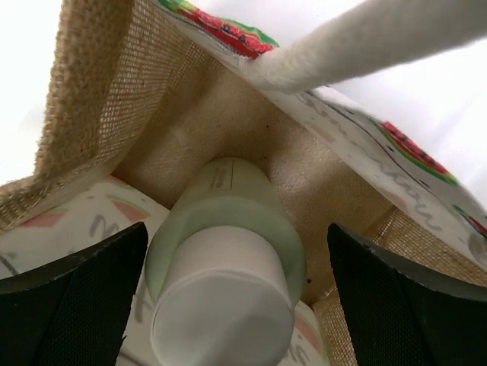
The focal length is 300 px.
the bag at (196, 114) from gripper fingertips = 11.3 cm.
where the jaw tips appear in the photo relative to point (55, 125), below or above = Below.
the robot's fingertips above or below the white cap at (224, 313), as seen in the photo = Above.
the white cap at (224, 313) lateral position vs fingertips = Left: 0.3 cm.
